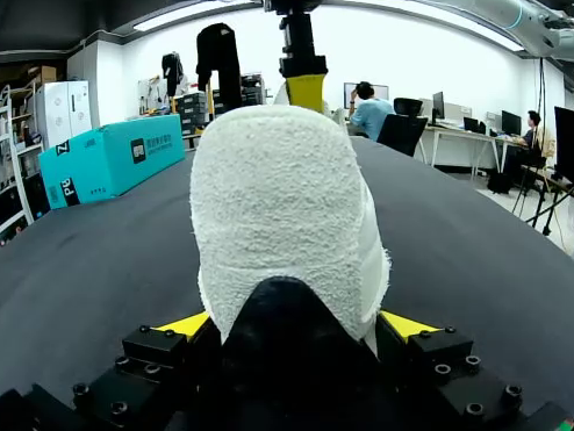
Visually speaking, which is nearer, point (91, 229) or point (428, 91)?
point (91, 229)

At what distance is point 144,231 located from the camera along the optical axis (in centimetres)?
26.6

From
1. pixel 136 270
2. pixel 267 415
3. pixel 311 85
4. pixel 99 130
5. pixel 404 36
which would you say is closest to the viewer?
pixel 267 415

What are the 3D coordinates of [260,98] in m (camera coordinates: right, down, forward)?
(-0.310, -1.344, 2.578)

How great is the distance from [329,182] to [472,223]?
254mm

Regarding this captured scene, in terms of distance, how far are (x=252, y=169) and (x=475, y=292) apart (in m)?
0.174

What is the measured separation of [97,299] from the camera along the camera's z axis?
15.3 cm

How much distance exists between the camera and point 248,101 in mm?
2575

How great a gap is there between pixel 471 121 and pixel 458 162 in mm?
780

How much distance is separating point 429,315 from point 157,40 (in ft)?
13.771

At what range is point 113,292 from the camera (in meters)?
0.163

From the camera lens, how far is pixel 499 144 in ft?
8.820

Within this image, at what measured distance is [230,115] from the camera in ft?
0.253

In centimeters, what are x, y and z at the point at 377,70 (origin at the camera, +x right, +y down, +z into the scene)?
(118.2, -197.2, 272.9)

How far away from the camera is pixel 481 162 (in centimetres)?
309.5

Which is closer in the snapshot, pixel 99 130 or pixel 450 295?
pixel 450 295

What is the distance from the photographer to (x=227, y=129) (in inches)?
3.00

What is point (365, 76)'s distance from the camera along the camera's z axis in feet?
9.101

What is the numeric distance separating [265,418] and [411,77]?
12.345ft

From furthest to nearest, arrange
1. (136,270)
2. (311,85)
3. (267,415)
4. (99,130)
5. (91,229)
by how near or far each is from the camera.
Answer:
(99,130) > (91,229) > (136,270) > (311,85) > (267,415)

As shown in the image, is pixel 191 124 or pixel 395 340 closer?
pixel 395 340

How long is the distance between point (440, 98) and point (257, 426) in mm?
3360

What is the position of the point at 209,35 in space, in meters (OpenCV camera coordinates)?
(-0.731, -1.660, 1.734)
